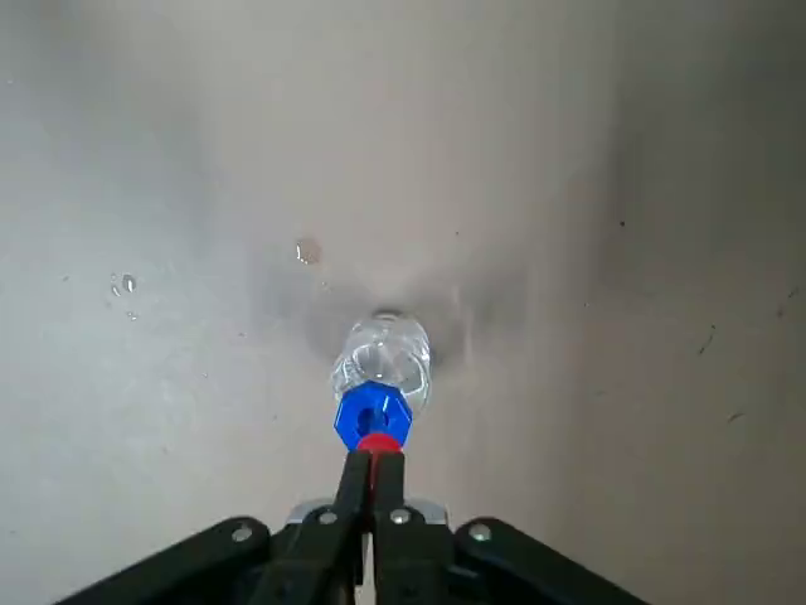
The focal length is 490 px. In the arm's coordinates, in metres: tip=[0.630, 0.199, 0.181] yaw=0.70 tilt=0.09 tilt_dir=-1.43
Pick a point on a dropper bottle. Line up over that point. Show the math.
Dropper bottle: pixel (384, 358)
Where the gripper would land: (394, 392)
Offset right in the image ≈ -0.007 m
Offset up in the image ≈ 0.004 m
Image right, in the arm's axes = (cos(yaw), sin(yaw)) = (cos(0.70), sin(0.70)) = (0.765, 0.644)
Image up, in the arm's axes = (-sin(yaw), cos(yaw)) = (-0.644, 0.765)
Move = offset right × image right + offset up × image up = -0.007 × (0.765, 0.644) + 0.004 × (-0.644, 0.765) = (-0.008, -0.001) m
New position = tip + move = (0.630, 0.199) + (-0.008, -0.001) = (0.622, 0.198) m
Distance to move = √((-0.008)² + (-0.001)²) = 0.008 m
Already lined up (within 0.02 m)? 0.008 < 0.02, so yes
